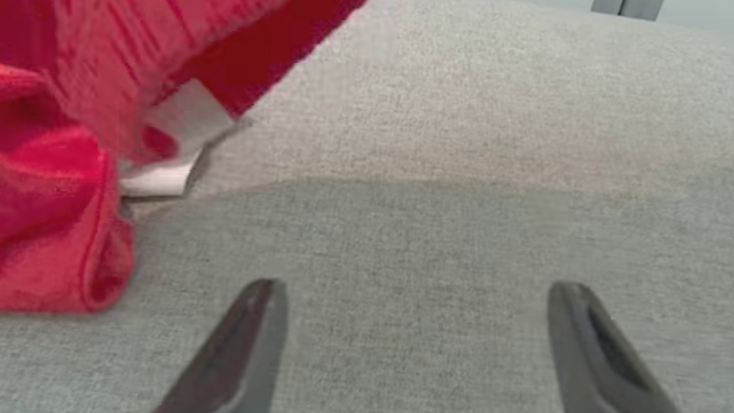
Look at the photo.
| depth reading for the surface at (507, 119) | 289 mm |
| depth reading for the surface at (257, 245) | 218 mm |
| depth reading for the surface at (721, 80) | 346 mm |
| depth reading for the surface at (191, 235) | 220 mm |
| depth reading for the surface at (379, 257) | 218 mm |
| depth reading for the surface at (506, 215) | 238 mm |
